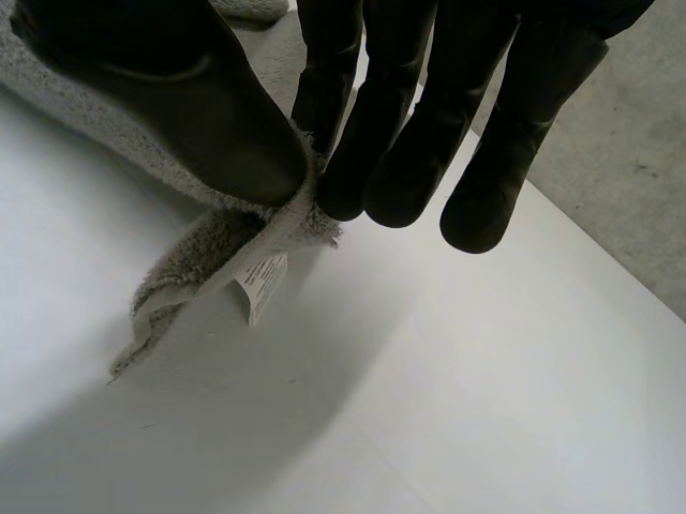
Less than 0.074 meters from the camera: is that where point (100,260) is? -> Nope
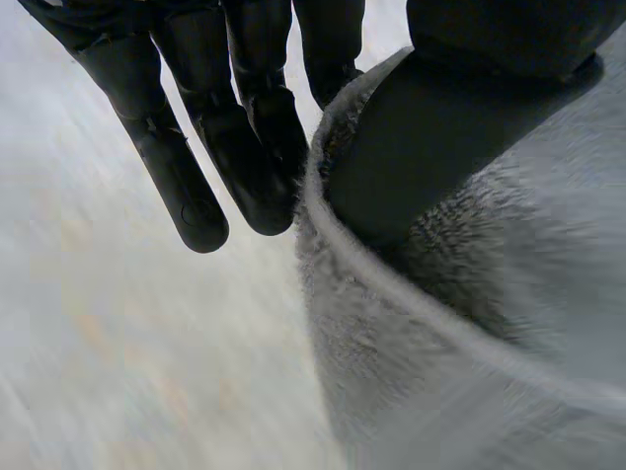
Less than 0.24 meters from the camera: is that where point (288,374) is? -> Nope
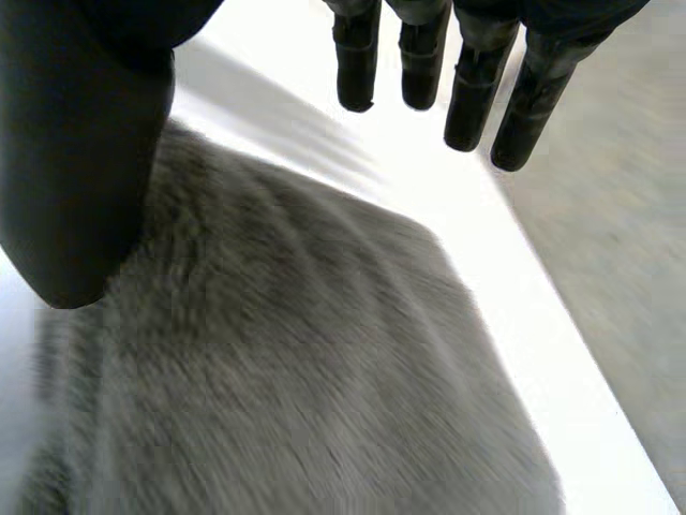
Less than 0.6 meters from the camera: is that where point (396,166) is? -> Yep
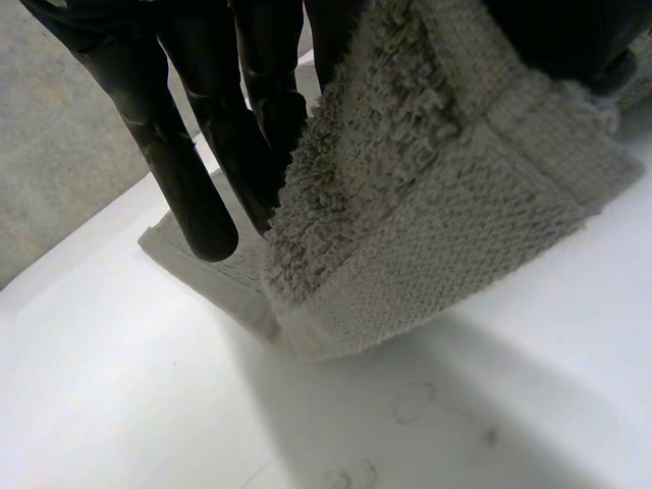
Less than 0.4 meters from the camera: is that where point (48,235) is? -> Nope
